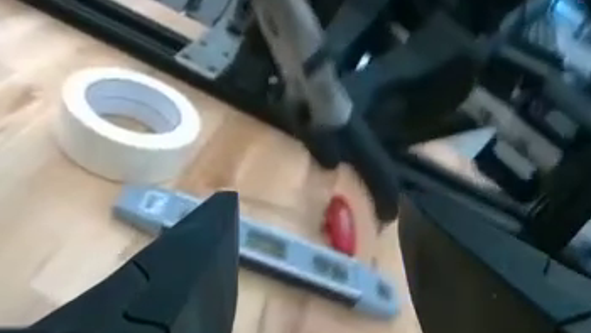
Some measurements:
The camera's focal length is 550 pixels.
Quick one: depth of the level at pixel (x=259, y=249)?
As far as I can tell, the level at pixel (x=259, y=249) is 40.8 cm from the camera.
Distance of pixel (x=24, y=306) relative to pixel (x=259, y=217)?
The real-world distance between pixel (x=259, y=217) and pixel (x=24, y=306) is approximately 20.2 cm.
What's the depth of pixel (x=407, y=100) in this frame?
Pixel (x=407, y=100) lies at roughly 23.3 cm from the camera.
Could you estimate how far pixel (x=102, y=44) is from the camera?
Seen from the camera, pixel (x=102, y=44) lies at a depth of 57.9 cm.
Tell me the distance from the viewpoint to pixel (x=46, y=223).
The camera is separated from pixel (x=46, y=223) by 35.5 cm.
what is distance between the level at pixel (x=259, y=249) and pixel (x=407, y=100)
Straight-line distance, the level at pixel (x=259, y=249) to pixel (x=407, y=100): 21.0 cm.
